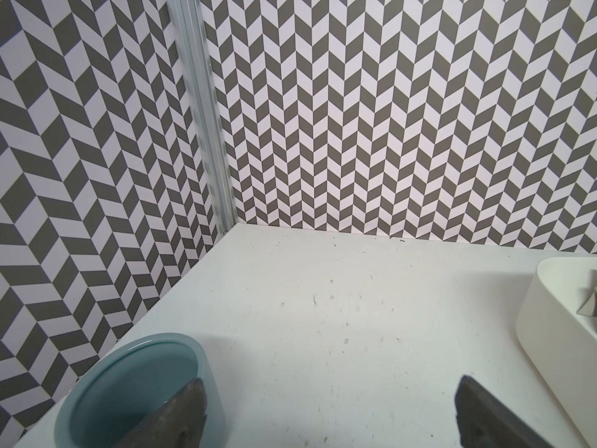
### Which is nearer to us in this shot, the box at (544, 322) or the grey-blue cup at (133, 387)?
The grey-blue cup.

### Could you work out the distance between the box at (544, 322) and the grey-blue cup at (133, 387)?
36.0 centimetres.

### How distant is pixel (140, 258) from pixel (100, 397)?
23.5 centimetres.

### Nearer to camera: pixel (88, 164), or pixel (527, 141)?
Pixel (88, 164).

### Which sits in front relative to the camera, pixel (100, 397) or pixel (140, 258)?
Pixel (100, 397).

### How far is pixel (91, 275) from me, looking through this camera?
31.1 centimetres.

### How far away does pixel (556, 225) sit from the point where this was shot?
41.8 centimetres.

